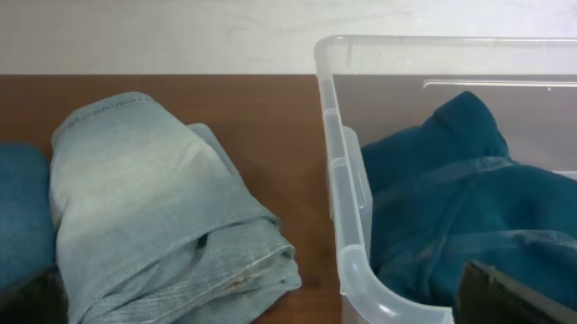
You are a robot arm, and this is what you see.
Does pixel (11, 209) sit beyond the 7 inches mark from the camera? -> yes
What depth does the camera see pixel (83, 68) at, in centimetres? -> 60.6
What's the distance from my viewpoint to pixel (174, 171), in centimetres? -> 32.4
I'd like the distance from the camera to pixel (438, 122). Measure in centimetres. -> 32.3
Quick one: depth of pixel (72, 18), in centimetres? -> 56.1
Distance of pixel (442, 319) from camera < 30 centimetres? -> yes
